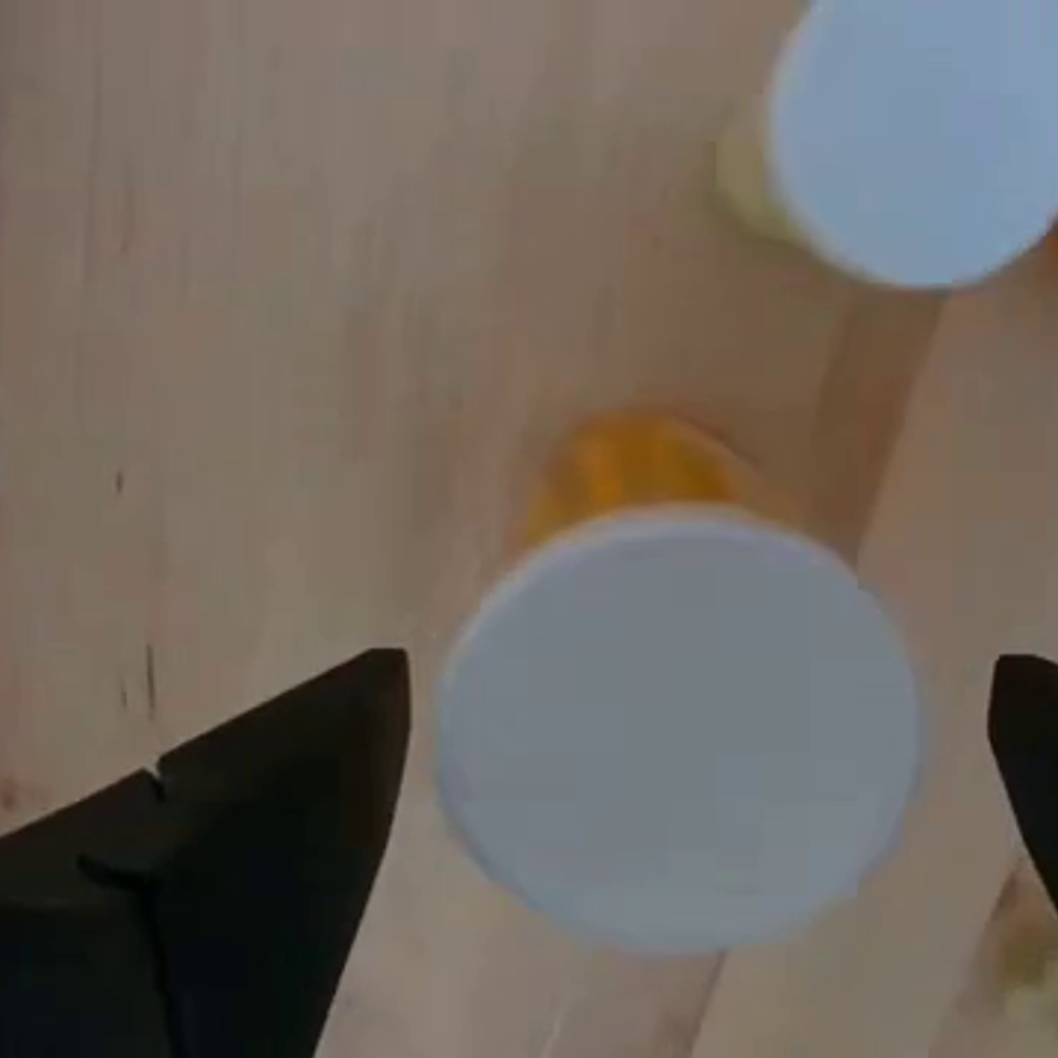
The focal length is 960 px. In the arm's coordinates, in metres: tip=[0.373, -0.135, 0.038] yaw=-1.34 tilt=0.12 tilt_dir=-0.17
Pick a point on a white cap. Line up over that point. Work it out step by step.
White cap: pixel (685, 717)
Going straight down, the gripper lands at: (717, 706)
Offset right in the image ~ -0.006 m
Offset up in the image ~ 0.006 m
Image right, in the arm's axes = (cos(yaw), sin(yaw)) = (cos(-1.34), sin(-1.34)) = (0.229, -0.973)
Image up, in the arm's axes = (-sin(yaw), cos(yaw)) = (0.973, 0.229)
Move = offset right * image right + offset up * image up = -0.006 * (0.229, -0.973) + 0.006 * (0.973, 0.229) = (0.004, 0.007) m
Target = tip + move = (0.373, -0.135) + (0.004, 0.007) = (0.377, -0.128) m
Length of the move = sqrt(0.004**2 + 0.007**2) = 0.008 m
Lined up before moving (within 0.02 m)? 0.008 < 0.02, so yes
